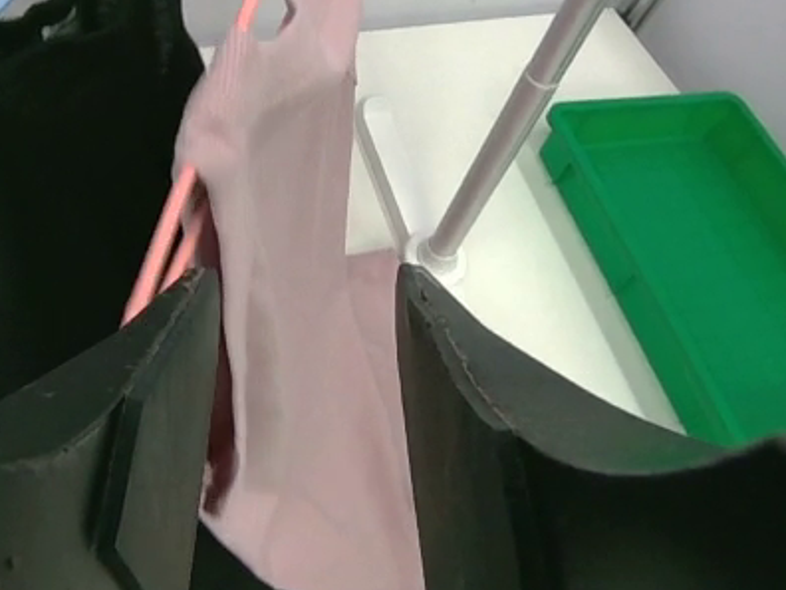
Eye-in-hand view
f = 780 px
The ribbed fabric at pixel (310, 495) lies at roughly 0.505m from the camera.
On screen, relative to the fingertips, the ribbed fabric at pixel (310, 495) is lower.
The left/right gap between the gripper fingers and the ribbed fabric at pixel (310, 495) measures 0.005m to the right.
